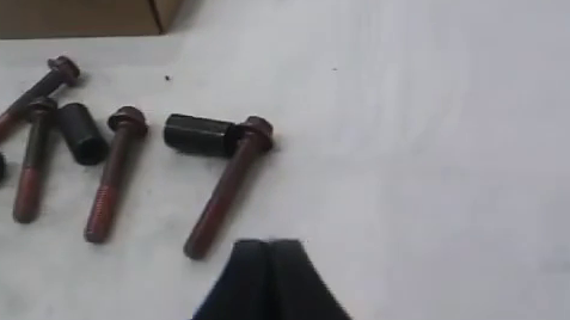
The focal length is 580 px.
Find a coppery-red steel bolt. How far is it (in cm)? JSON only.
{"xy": [227, 189], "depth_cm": 26.3}
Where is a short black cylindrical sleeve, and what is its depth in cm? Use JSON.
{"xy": [198, 133], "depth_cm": 28.2}
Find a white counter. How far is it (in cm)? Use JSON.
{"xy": [484, 40], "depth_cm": 31.7}
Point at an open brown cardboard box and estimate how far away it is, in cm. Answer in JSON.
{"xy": [43, 11], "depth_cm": 36.9}
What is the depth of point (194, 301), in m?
0.236
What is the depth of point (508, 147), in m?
0.264
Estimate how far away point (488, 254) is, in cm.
22.9
